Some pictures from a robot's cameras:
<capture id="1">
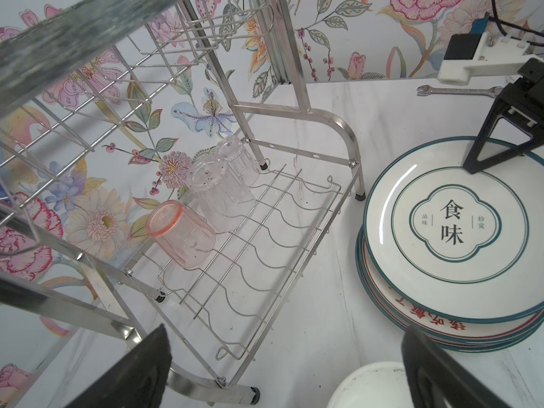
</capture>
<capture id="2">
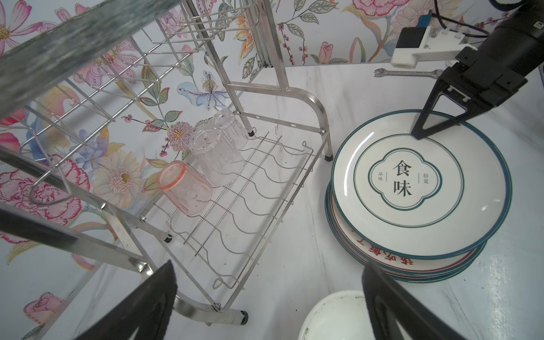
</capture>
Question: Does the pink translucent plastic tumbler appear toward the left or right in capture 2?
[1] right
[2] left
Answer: [2]

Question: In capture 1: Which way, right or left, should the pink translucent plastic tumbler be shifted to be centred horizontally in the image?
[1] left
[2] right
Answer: [2]

